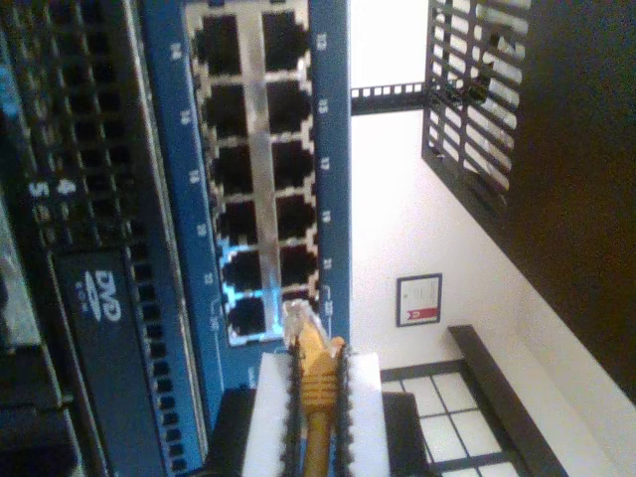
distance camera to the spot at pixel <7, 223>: 0.4 feet
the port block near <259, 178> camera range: 0.5 feet
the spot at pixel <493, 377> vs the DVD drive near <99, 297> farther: the spot at pixel <493, 377>
